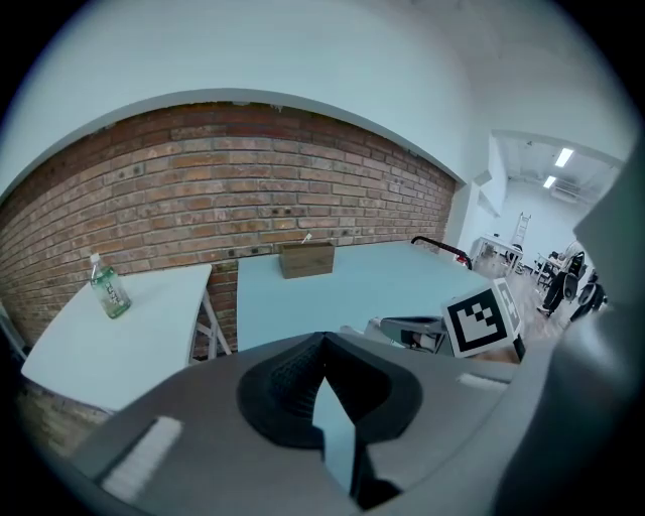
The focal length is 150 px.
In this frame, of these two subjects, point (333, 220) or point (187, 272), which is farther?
point (333, 220)

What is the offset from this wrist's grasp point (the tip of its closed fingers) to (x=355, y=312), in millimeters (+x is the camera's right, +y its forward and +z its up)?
(86, 291, -100)

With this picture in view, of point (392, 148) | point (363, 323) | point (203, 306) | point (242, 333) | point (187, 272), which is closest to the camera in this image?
point (242, 333)

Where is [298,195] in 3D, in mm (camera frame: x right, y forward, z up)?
(-105, 668, 291)

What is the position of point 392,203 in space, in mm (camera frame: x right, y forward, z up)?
(485, 947, 374)

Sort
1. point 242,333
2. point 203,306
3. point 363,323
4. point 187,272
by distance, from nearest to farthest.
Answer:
point 242,333 → point 363,323 → point 187,272 → point 203,306

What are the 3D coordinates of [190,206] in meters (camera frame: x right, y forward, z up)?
(-0.523, 0.481, 0.208)

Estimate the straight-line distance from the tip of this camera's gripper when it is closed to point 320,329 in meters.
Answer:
0.261

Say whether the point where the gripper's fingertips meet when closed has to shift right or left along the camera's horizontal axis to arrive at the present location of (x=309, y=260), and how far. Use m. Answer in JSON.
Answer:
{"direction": "left", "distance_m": 0.049}

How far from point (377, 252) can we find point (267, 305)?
674mm

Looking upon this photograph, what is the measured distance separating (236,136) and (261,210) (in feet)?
1.065

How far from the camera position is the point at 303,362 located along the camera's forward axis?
3.12 inches

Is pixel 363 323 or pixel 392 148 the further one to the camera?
pixel 392 148

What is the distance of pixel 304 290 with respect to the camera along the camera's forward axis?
478mm

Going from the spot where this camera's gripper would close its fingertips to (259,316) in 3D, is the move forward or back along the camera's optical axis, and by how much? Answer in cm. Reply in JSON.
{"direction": "forward", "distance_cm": 25.0}

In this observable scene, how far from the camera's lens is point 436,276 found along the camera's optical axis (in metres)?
0.620

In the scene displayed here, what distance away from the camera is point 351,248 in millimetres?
873

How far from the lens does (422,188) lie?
3.405ft

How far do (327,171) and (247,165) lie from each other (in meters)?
0.365

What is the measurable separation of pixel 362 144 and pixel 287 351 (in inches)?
36.71

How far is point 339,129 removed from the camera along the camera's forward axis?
1.995 ft

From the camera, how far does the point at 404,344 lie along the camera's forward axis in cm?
18.7

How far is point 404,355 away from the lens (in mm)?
68

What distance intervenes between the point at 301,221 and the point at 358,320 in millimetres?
527

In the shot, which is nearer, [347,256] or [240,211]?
[240,211]

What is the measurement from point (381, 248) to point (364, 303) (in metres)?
0.583

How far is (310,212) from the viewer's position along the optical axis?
2.386ft
